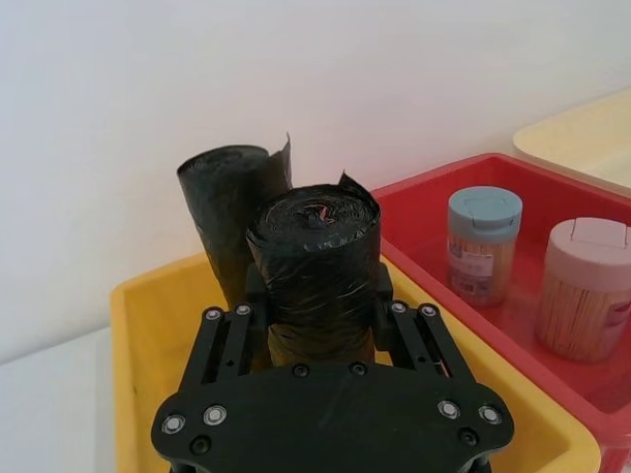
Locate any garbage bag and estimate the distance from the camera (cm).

[317, 246], 14 cm

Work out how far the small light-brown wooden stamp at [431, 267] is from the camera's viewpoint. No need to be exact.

I don't see any small light-brown wooden stamp in this image.

